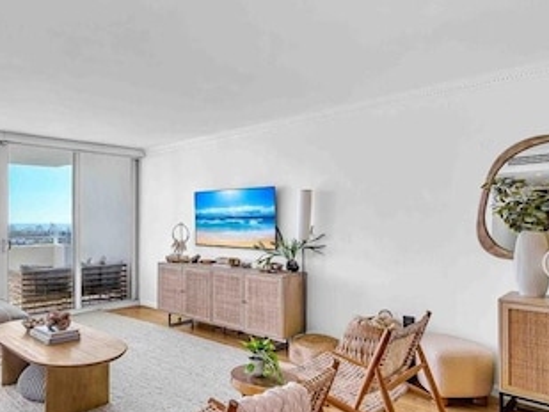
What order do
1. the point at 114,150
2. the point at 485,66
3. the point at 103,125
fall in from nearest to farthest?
the point at 485,66 → the point at 103,125 → the point at 114,150

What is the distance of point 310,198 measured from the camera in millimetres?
4736

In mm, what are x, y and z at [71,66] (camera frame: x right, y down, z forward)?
(-1445, -993, 2924)

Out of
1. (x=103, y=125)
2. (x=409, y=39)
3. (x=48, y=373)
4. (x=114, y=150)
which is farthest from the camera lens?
(x=114, y=150)

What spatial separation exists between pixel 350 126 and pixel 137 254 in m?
3.72

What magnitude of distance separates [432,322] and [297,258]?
138 centimetres

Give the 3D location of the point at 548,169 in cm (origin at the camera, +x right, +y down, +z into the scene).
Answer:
(180, -23, 369)

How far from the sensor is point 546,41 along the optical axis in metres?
3.27

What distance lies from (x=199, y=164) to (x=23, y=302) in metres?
3.04

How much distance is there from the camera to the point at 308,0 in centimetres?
238

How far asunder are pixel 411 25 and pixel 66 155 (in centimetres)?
463

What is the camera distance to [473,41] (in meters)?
3.16

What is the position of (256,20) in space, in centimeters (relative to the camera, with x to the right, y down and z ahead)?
(-14, -101, 253)

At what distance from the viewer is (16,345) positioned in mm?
2678

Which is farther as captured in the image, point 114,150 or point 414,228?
point 114,150

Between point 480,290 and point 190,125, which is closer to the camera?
point 480,290

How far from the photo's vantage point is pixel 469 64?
3.60 m

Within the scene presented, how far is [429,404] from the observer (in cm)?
354

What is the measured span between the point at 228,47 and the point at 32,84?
165 cm

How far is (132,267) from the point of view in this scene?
6.46m

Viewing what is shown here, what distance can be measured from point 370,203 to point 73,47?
9.66 ft

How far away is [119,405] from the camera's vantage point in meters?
2.87
